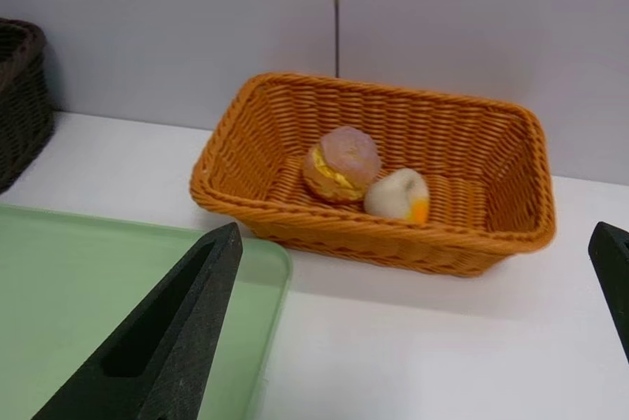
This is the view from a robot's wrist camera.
Along its longest axis, the orange basket measures 11.6 inches.
